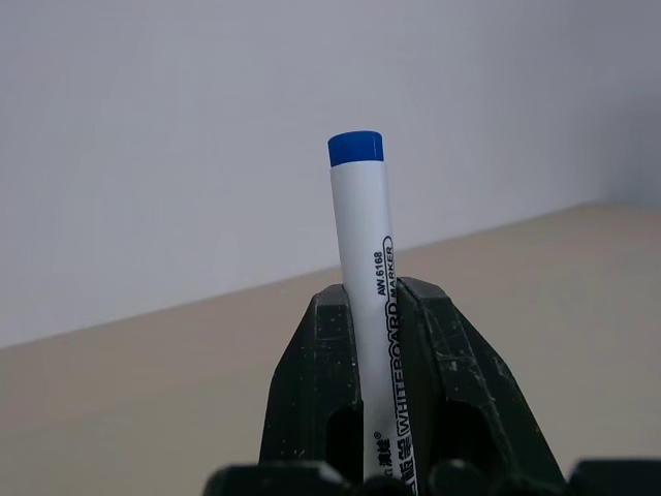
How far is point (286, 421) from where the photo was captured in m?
0.061

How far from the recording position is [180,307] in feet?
1.739

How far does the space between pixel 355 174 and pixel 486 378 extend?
5.1 centimetres

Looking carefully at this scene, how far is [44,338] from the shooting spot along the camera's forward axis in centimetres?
49.9

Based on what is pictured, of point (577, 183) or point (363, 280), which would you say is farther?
point (577, 183)

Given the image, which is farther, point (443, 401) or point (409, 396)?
point (409, 396)

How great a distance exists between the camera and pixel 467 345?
0.228ft

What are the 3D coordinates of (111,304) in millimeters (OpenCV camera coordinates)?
(-284, 70, 521)

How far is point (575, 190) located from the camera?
0.821 metres

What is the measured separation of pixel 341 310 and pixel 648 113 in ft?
3.400

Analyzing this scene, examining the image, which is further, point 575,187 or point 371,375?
point 575,187

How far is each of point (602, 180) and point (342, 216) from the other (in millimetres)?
937

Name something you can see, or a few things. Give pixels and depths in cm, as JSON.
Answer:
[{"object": "blue-capped marker", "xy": [363, 226], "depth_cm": 9.3}]

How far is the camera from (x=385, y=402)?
0.091 meters

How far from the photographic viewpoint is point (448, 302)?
8.0 centimetres

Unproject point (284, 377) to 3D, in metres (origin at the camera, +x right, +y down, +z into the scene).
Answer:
(-0.008, 0.021, 0.068)

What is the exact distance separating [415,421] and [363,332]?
0.023 metres

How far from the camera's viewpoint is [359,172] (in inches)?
3.62
